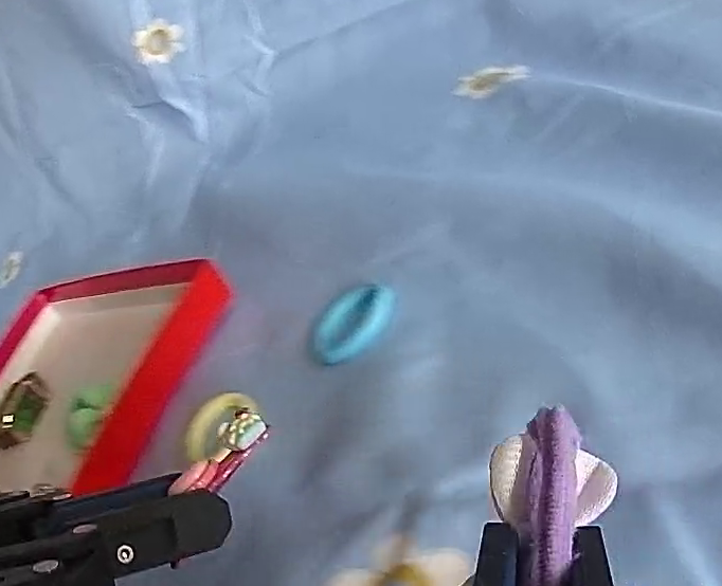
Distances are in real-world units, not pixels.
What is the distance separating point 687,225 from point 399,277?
0.403 feet

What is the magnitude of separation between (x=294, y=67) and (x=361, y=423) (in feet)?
1.177

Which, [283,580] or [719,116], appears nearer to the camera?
[283,580]

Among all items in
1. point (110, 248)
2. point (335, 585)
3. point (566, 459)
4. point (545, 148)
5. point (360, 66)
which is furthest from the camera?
point (110, 248)

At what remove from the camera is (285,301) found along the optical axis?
0.330 m

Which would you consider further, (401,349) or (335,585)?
(401,349)

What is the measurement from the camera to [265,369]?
29.7cm

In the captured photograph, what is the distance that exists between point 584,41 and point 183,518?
1.084 feet

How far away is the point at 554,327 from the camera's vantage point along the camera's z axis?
213mm

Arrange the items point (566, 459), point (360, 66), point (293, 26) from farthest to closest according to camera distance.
point (293, 26) → point (360, 66) → point (566, 459)

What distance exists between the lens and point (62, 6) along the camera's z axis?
56.7 centimetres

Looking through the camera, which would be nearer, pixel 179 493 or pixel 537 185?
pixel 179 493

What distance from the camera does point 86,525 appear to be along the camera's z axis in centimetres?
16.4

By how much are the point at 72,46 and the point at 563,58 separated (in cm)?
48.4

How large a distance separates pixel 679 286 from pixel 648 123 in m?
0.105

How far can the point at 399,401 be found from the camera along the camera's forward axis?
231 mm

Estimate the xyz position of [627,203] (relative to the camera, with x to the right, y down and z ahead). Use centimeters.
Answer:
(9.9, -3.6, 23.0)

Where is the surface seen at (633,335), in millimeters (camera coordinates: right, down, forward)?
(85, 13, 191)

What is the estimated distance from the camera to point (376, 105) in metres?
0.430

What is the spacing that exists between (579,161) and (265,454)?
0.181m

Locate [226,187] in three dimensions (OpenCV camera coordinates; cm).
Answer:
(-9.9, -7.6, 46.0)

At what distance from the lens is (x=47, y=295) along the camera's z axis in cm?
46.3

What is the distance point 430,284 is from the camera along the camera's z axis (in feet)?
0.870
